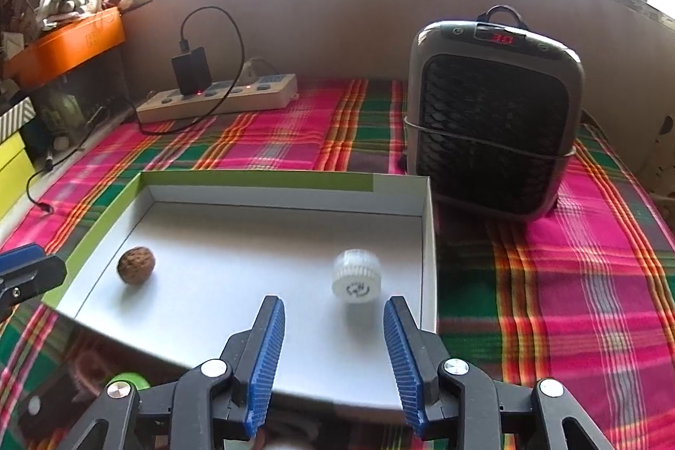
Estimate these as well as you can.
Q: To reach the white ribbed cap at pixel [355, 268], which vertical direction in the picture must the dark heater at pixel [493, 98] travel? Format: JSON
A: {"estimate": "down"}
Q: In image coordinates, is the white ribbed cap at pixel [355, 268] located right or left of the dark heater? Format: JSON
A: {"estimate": "left"}
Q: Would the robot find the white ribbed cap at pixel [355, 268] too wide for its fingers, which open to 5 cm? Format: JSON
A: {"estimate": false}
